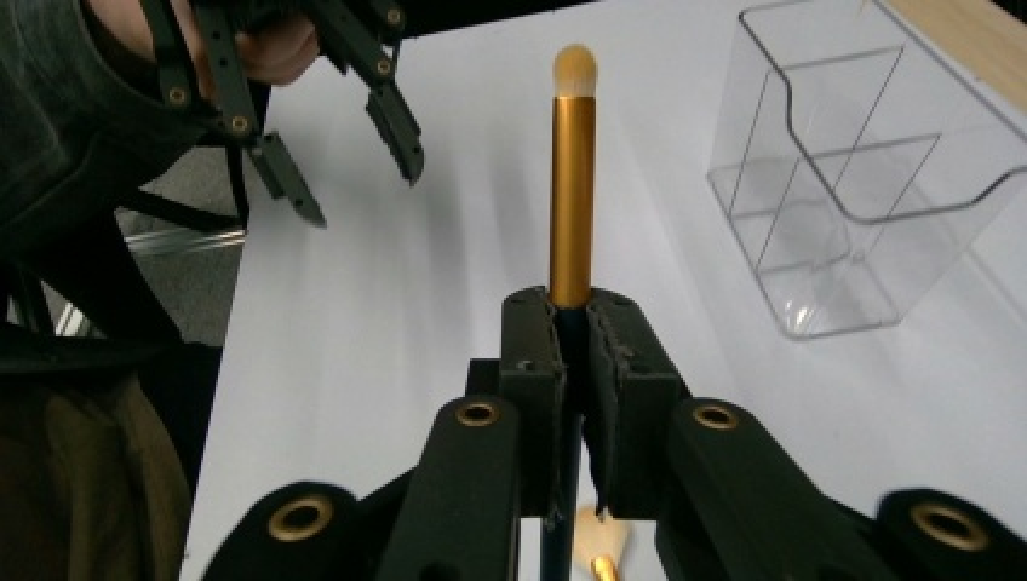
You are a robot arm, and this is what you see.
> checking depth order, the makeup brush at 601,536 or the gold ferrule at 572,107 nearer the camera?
gold ferrule
